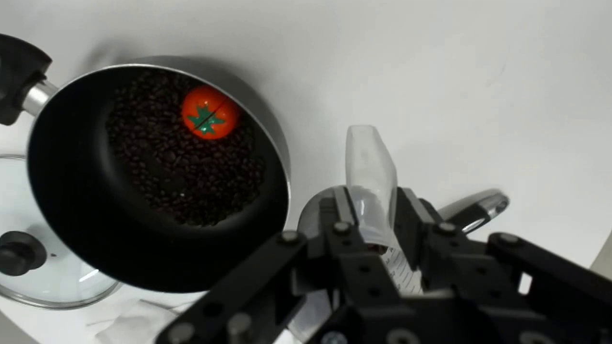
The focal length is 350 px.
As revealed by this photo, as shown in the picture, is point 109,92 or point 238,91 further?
point 109,92

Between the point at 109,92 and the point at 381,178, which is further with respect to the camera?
the point at 109,92

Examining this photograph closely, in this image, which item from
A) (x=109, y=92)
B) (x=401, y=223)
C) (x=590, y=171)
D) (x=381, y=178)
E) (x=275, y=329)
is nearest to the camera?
(x=275, y=329)

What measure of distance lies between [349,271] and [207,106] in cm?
29.9

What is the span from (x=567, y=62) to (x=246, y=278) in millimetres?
446

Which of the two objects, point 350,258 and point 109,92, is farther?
point 109,92

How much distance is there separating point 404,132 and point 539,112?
15.6cm

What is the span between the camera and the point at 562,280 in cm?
10.1

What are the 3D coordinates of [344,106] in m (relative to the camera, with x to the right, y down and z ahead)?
(0.044, -0.075, 0.407)

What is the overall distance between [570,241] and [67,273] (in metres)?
0.72

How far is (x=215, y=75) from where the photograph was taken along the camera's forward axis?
1.110 feet

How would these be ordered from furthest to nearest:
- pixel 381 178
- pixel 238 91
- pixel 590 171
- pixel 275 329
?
1. pixel 590 171
2. pixel 238 91
3. pixel 381 178
4. pixel 275 329

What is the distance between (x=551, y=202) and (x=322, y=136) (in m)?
0.31

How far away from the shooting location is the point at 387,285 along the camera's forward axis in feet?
0.30

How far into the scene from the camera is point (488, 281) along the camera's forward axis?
0.09 metres

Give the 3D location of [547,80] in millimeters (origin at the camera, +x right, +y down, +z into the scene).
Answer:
(271, -103, 396)

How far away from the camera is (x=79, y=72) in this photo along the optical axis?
0.39m

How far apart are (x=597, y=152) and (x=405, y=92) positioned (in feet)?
0.85

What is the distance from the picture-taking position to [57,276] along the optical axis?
0.52m

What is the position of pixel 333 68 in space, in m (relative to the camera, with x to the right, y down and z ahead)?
(0.030, -0.114, 0.389)

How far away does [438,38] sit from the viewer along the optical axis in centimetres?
37.5

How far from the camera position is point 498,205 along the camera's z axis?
1.430 ft

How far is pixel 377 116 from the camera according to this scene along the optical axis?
1.352 ft
